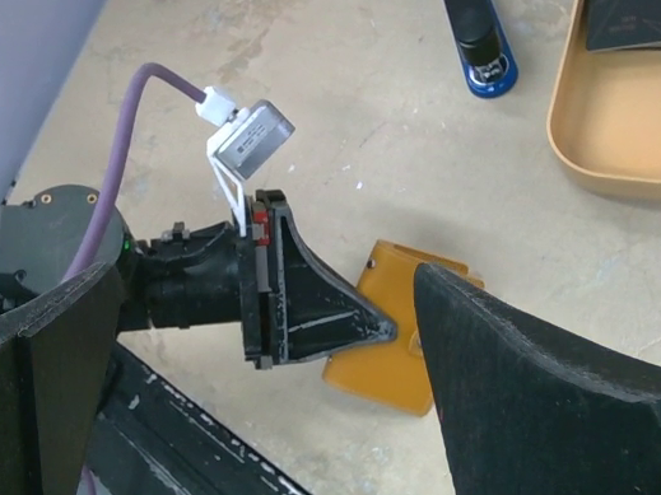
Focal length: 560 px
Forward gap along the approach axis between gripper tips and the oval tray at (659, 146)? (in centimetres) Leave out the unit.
17.1
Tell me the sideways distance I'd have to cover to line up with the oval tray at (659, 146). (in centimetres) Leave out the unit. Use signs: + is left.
-24.9
